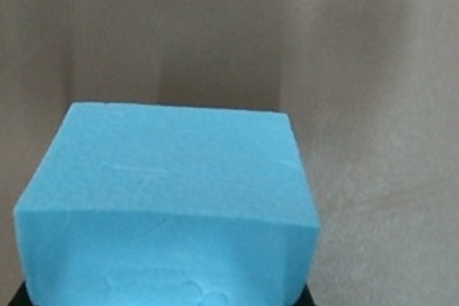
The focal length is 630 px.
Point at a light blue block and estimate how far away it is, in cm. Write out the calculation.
Pixel: (165, 219)
Edges: (26, 276), (305, 276)
Apparent span = 305 - 26 = 279 px
Actual span ≈ 5.6 cm
Distance = focal length · actual span / apparent span = 630 · 5.6 / 279 = 12.6 cm
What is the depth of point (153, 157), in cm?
14.2
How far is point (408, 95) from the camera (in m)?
0.180
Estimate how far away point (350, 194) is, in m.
0.188
